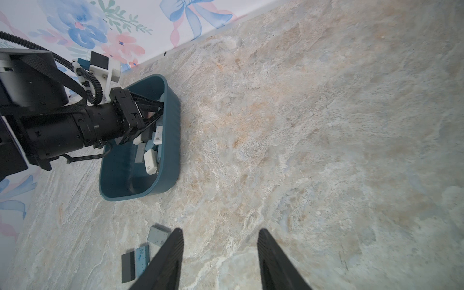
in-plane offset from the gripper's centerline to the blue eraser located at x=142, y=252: 15 cm left, then 22 cm down
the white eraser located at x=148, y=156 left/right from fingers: 16 cm left
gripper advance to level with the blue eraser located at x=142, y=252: 13 cm
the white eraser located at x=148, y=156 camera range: 35 cm
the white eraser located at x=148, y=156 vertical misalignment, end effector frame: 9 cm down
